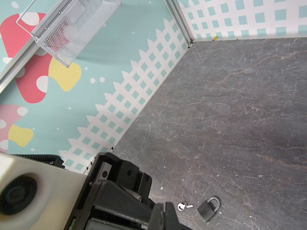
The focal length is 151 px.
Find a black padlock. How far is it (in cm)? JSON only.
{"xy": [208, 209], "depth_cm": 33.2}
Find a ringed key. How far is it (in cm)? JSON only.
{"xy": [183, 206], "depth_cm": 37.4}
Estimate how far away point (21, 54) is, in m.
0.467
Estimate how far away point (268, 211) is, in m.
0.284
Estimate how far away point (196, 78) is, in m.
0.593
